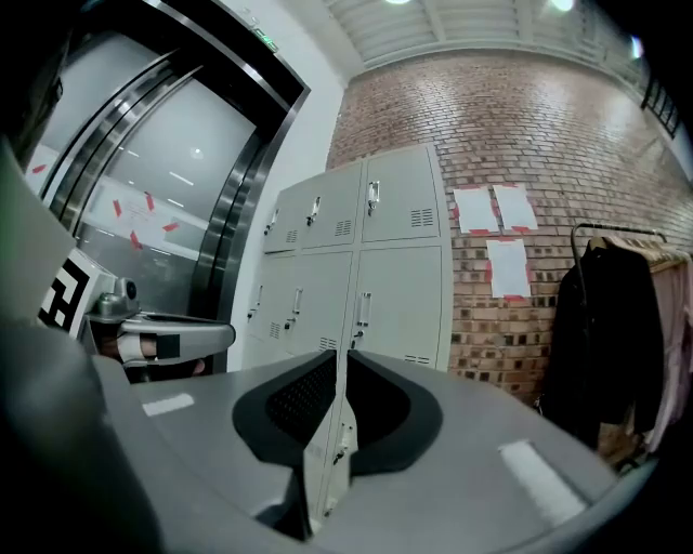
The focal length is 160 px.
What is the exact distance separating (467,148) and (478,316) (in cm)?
109.1

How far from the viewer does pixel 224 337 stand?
0.13m

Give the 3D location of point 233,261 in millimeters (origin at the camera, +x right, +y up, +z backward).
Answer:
(-599, 57, -761)

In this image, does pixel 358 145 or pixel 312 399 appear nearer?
pixel 312 399

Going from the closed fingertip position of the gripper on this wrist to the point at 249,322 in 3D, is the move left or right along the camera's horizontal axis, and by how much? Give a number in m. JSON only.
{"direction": "left", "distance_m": 0.537}

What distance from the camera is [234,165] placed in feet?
2.95

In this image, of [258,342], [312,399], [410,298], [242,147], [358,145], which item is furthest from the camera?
[358,145]

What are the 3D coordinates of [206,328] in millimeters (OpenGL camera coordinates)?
(-122, -49, -112)

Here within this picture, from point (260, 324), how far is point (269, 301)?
13.4 centimetres

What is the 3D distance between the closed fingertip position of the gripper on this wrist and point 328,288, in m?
0.49

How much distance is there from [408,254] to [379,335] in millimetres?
257

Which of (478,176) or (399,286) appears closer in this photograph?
(399,286)

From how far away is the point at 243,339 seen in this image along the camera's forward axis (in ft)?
2.58

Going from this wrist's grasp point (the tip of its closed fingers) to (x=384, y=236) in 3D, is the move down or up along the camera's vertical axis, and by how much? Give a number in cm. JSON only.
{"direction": "up", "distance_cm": 17.1}

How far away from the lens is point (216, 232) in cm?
84.1

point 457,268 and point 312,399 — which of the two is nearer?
point 312,399

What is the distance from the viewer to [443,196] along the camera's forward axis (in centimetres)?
44.9

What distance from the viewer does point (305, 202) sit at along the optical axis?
2.609ft

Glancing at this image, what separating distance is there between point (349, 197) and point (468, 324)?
81.0cm

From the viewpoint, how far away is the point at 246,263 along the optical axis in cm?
82.4

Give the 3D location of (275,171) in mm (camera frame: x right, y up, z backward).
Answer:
(-491, 695, -971)

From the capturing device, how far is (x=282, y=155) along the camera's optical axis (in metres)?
1.01

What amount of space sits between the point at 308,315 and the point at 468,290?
0.76 metres

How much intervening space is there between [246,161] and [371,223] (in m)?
1.12

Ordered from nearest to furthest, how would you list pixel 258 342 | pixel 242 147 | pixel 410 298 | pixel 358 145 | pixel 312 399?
pixel 312 399, pixel 410 298, pixel 258 342, pixel 242 147, pixel 358 145

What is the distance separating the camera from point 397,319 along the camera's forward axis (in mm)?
443

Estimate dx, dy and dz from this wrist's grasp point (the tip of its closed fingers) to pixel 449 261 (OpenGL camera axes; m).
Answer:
(0.290, 0.083, -0.298)
